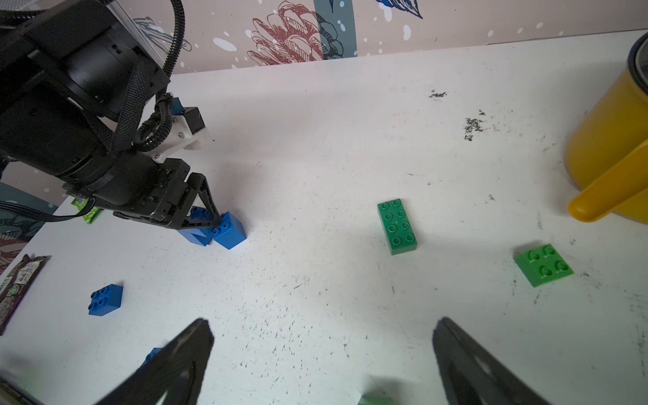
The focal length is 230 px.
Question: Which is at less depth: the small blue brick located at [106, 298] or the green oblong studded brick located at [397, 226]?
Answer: green oblong studded brick

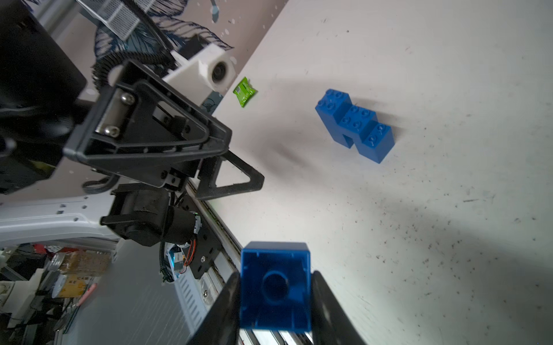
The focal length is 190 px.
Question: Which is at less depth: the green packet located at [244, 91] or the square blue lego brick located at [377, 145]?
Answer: square blue lego brick

